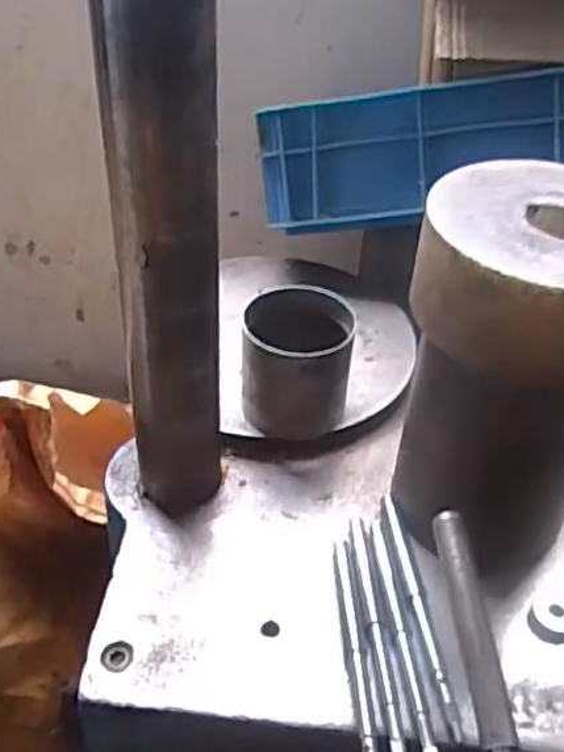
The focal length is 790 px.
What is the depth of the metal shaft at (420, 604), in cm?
54.5
